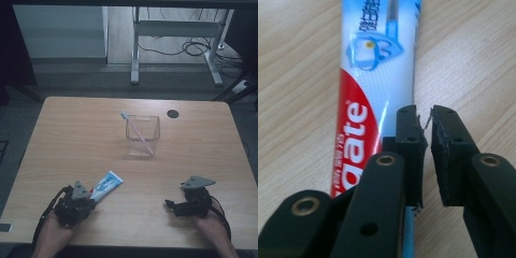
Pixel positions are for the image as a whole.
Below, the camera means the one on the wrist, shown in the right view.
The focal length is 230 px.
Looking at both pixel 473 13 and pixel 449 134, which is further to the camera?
pixel 473 13

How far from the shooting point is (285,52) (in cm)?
16.6

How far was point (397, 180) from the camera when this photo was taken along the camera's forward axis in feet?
0.22

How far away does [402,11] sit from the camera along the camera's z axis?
147mm

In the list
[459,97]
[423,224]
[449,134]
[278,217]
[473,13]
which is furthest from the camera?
[473,13]

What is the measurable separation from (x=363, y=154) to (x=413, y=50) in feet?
0.23

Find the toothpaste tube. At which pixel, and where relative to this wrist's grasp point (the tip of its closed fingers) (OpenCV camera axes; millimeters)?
(369, 92), offset (-30, -21, 12)

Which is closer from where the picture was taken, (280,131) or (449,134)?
(449,134)

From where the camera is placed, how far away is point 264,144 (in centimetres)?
14.6

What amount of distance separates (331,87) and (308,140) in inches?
1.45

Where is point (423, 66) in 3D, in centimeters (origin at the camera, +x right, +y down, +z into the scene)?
(2.5, -4.3, 15.6)

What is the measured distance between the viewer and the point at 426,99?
14.8cm

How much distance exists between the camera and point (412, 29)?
0.479 feet

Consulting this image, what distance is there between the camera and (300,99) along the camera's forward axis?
0.505ft

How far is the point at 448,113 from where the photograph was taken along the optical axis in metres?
0.10

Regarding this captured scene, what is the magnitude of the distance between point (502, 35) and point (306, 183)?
16.4 cm

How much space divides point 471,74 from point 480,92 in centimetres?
1.4

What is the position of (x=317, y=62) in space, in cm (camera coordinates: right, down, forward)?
(-4.6, -4.5, 16.2)
